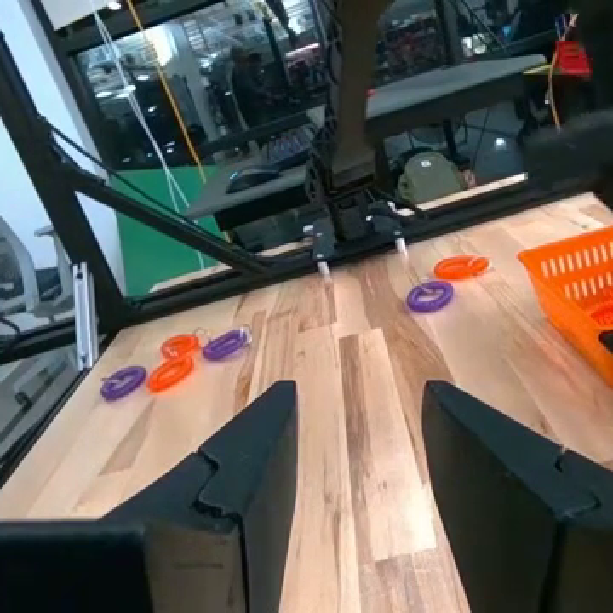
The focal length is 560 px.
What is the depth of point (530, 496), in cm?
6.5
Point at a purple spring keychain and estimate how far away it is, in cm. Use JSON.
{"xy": [123, 382], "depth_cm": 59.6}
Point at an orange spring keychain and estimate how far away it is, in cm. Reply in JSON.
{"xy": [460, 266], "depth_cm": 60.9}
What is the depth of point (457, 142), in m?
3.29
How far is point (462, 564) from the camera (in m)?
0.09
